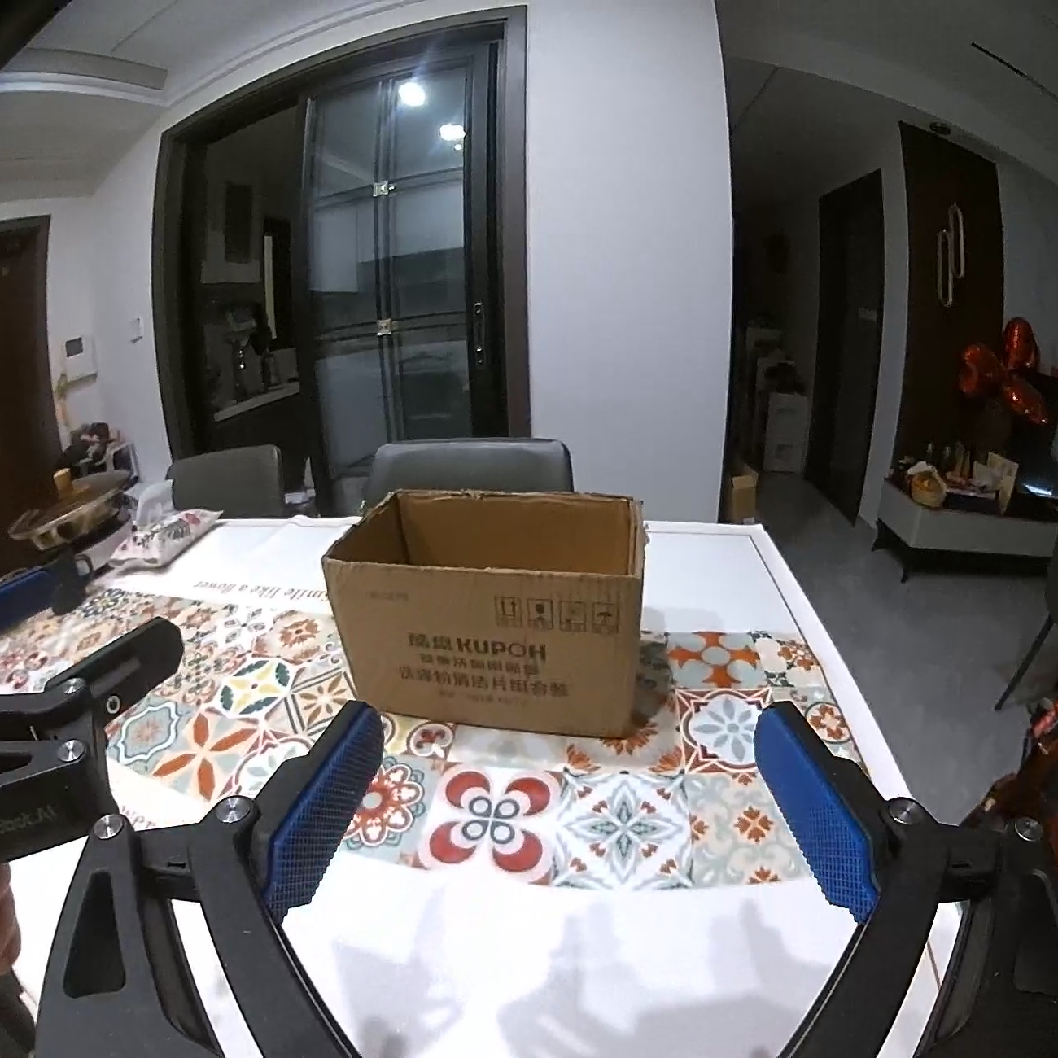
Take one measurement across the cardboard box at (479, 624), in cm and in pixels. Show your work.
True size ≈ 20.5 cm
Edges: (475, 724), (486, 493)
Size in pixels = √((486 − 475)² + (724 − 493)²) = 231 px
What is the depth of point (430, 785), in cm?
33.9
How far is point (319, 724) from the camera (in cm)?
38.7
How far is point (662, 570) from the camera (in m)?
0.638
